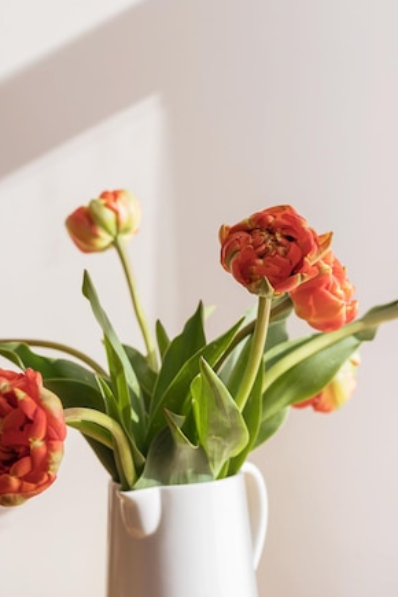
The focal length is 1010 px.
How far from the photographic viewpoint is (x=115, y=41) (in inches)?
46.1

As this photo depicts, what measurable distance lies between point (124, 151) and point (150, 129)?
0.04 meters

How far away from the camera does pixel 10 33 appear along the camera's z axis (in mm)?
1142

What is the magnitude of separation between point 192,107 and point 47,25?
19 centimetres

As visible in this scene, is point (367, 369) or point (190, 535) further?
point (367, 369)

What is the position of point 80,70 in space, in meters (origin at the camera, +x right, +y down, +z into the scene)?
(-0.14, -0.26, 1.16)

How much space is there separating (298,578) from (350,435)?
189 mm

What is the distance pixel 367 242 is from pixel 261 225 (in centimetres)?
54

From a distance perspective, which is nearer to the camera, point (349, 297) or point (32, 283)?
point (349, 297)

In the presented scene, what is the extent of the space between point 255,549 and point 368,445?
14.0 inches

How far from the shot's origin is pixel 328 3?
119 cm

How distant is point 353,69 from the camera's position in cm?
120

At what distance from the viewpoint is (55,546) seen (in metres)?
1.19

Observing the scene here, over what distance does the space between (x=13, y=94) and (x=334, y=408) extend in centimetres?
51

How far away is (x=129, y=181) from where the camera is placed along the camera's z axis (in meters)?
1.18

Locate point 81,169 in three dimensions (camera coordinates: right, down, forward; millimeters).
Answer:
(-136, -150, 1171)

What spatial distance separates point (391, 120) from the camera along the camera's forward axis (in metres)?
1.20

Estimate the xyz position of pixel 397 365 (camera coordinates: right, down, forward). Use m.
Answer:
(0.24, 0.08, 1.22)

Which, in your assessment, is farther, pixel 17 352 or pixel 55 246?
pixel 55 246

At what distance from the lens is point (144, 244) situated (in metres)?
1.19

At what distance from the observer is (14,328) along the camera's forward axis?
116 centimetres
